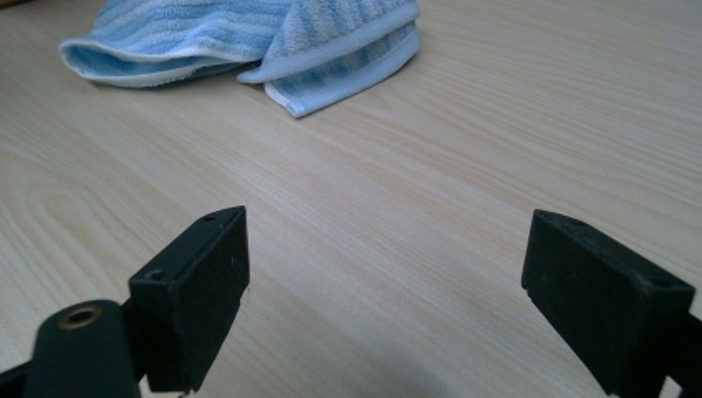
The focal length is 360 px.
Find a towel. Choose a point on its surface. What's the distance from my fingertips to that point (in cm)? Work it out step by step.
Where the fingertips would meet: at (378, 226), depth ≈ 11.2 cm
Towel: at (249, 37), depth ≈ 21.7 cm
Forward = object depth - fingertip depth = 21.7 - 11.2 = 10.5 cm
Right of the fingertips ≈ -7.0 cm
Down from the fingertips ≈ -10.7 cm
Straight-line distance = sqrt(forward^2 + right^2 + down^2) = sqrt(10.5^2 + (-7.0)^2 + (-10.7)^2) = 16.5 cm
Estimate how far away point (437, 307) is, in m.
0.147
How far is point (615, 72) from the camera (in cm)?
27.2
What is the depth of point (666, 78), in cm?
26.8
